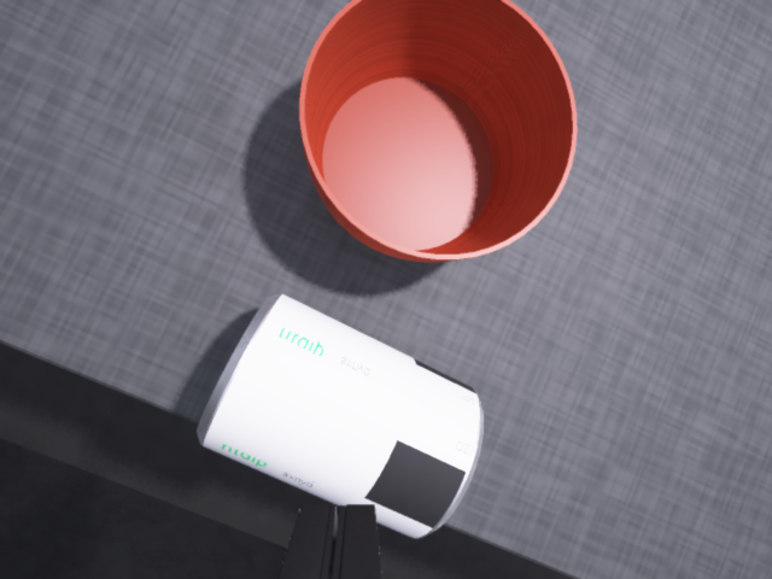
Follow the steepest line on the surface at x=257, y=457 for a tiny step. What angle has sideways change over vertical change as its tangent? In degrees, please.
44
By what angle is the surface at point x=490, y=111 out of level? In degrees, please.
76
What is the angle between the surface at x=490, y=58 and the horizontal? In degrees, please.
83
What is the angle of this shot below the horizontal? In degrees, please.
81
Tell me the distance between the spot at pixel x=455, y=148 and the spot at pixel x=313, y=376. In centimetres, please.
15.6
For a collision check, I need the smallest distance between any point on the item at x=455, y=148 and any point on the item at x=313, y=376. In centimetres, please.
3.8
